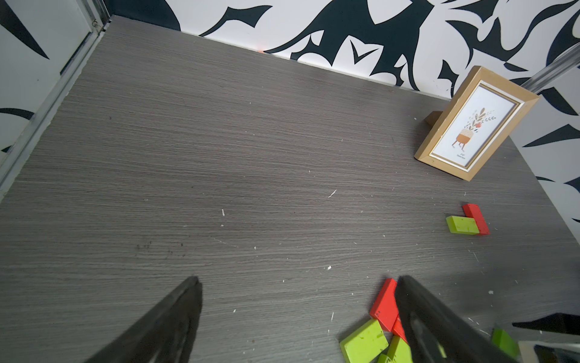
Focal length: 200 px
Q1. Should you shift left or right to be lined up with the lime green block at (365, 343)?
A1. Right.

Q2. How far is it, along the gripper's heading, from the fingertips to the lime green block at (365, 343), in metres?
A2. 0.078 meters.

